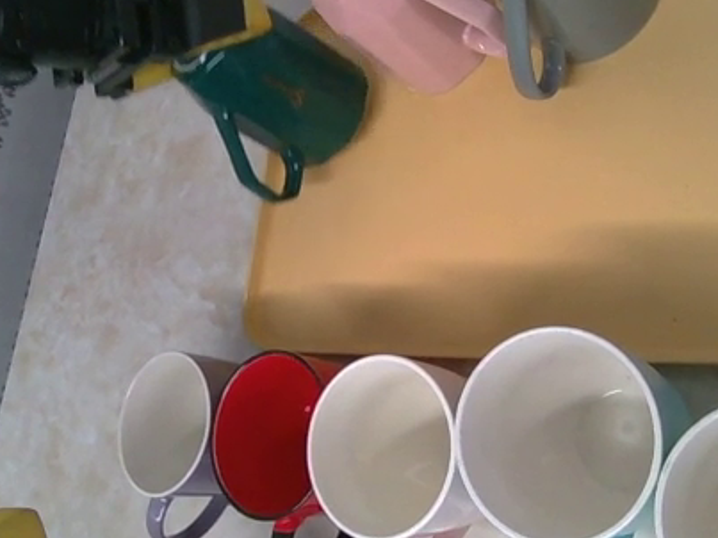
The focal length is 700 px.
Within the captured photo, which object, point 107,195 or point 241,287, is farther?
point 107,195

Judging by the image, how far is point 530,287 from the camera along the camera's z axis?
391 millimetres

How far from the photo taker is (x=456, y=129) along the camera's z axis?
0.449 meters

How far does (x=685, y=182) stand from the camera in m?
0.351

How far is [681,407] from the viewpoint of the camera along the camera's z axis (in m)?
0.280

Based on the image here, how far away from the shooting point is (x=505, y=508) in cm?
27.4

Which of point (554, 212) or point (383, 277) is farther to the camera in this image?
point (383, 277)

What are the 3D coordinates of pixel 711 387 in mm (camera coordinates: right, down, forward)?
(167, 56, 324)

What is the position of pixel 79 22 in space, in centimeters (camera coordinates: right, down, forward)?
(-14.1, -12.5, 36.0)

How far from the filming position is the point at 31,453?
0.667 metres

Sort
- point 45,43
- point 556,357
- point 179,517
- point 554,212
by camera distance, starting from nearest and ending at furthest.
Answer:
point 556,357, point 45,43, point 554,212, point 179,517

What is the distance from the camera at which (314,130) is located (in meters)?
0.472

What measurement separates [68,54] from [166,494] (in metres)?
0.248

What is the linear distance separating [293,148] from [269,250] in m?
0.085

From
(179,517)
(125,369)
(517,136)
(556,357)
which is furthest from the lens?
(125,369)

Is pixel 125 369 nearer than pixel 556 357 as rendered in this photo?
No

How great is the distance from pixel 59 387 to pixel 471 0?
0.510 metres

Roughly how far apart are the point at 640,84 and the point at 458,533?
0.850ft

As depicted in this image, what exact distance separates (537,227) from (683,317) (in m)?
0.096

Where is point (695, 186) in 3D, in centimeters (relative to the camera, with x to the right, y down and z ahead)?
(17.1, -4.2, 34.8)

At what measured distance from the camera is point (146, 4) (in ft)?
1.190

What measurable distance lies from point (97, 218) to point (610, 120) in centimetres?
50.2

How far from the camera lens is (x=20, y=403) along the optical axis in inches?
27.54
